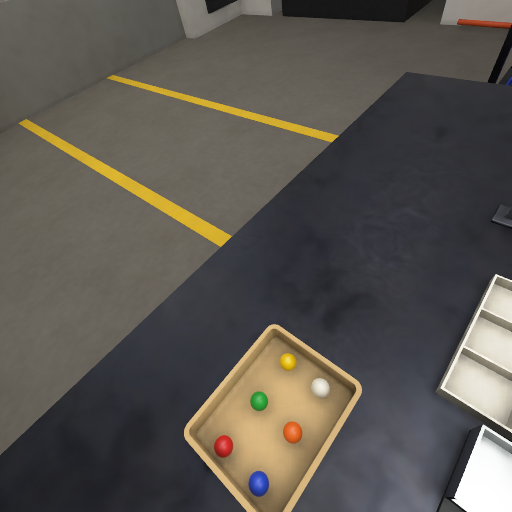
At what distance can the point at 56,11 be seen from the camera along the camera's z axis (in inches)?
129.14

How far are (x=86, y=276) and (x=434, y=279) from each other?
73.31 inches

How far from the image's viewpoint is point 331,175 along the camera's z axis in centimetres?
72.2

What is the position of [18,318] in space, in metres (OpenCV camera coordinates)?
(-1.348, 0.355, 1.691)

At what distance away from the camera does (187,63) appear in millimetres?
3804

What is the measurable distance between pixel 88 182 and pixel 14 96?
1.974m

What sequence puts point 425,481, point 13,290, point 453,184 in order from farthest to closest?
point 13,290
point 453,184
point 425,481

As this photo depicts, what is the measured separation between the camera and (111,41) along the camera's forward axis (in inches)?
149.24

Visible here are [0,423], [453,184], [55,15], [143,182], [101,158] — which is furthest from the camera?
[55,15]

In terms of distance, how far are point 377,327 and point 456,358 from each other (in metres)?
0.109

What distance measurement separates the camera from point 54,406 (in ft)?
1.576

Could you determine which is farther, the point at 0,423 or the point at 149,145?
the point at 149,145

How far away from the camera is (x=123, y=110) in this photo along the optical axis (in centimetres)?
322.1

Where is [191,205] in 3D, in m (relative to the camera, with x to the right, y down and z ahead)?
(-0.447, -0.350, 2.064)

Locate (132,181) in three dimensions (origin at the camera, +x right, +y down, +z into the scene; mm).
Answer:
(-974, -587, 2349)

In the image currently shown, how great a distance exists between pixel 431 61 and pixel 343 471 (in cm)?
356.9

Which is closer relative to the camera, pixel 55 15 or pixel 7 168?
pixel 7 168

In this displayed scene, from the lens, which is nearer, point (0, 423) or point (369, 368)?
point (369, 368)

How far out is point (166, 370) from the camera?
19.21 inches

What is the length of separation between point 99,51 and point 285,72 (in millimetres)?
2429

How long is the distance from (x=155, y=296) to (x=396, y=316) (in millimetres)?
1397

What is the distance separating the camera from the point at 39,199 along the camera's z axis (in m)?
2.408

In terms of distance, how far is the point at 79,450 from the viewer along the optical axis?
435 millimetres
